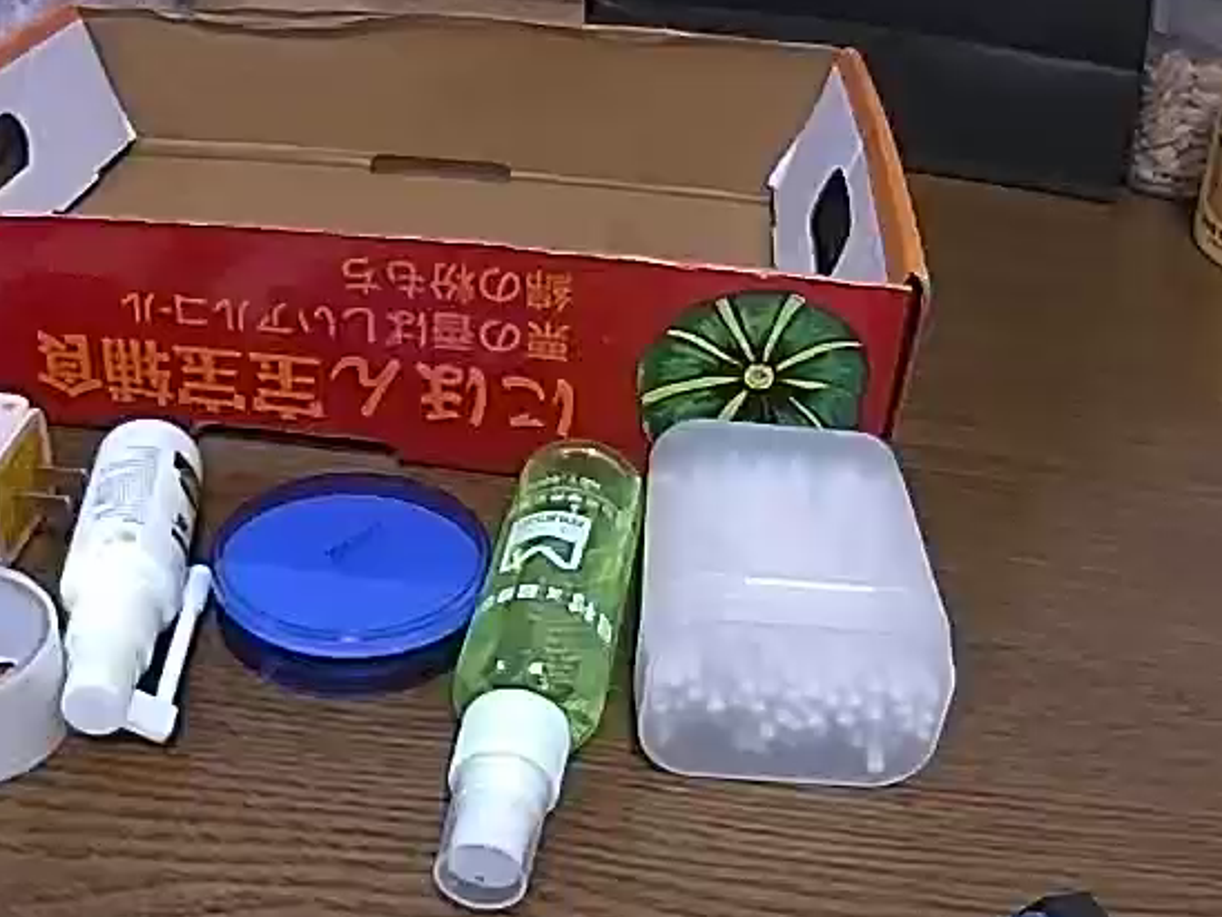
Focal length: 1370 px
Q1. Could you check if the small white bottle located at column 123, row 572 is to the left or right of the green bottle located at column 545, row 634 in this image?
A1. Left.

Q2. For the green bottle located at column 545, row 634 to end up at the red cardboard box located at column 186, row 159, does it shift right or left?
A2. Left.

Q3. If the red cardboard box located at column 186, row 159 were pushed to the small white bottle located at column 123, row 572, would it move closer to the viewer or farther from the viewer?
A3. Closer.

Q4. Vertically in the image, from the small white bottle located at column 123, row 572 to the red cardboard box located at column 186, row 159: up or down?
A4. Up.

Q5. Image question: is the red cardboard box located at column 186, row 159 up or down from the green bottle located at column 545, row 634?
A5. Up.

